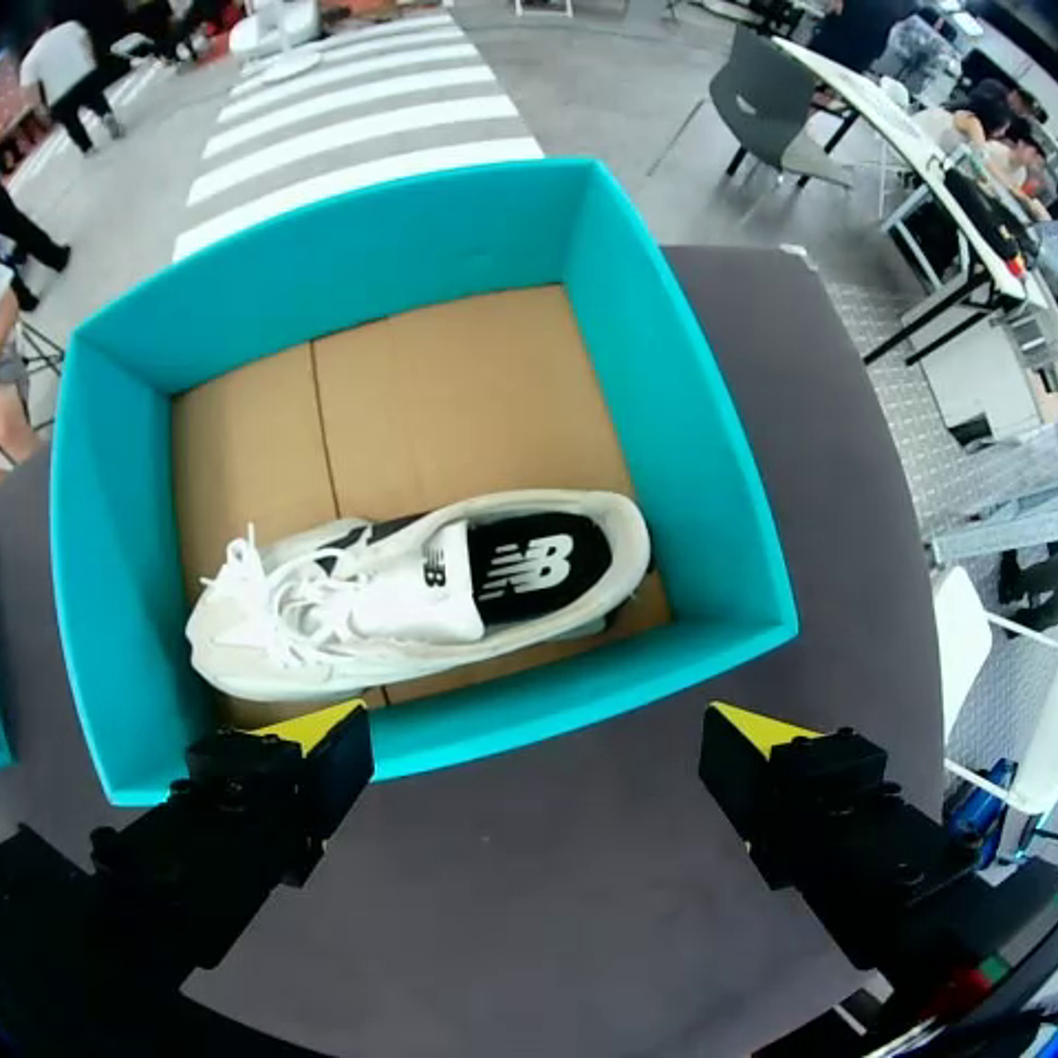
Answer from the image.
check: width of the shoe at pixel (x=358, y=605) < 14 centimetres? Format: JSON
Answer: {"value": true}
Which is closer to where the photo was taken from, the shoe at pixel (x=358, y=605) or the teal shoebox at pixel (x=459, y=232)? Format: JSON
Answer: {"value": "shoe"}
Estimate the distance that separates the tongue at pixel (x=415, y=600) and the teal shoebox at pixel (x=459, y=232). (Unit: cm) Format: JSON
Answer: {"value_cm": 23.6}
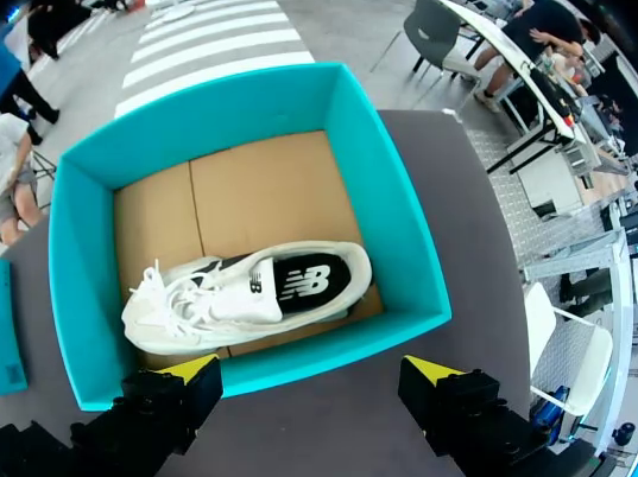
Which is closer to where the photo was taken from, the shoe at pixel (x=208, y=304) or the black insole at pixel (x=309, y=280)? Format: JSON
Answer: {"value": "shoe"}
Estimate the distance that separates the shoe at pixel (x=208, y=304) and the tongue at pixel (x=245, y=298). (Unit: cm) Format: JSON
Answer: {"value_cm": 3.9}
